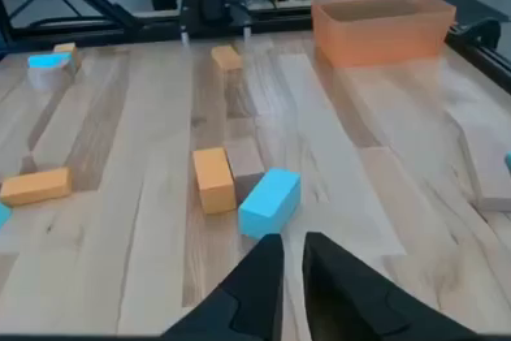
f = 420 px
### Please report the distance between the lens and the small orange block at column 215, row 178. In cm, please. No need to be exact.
37 cm

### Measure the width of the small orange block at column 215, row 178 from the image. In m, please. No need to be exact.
0.03 m

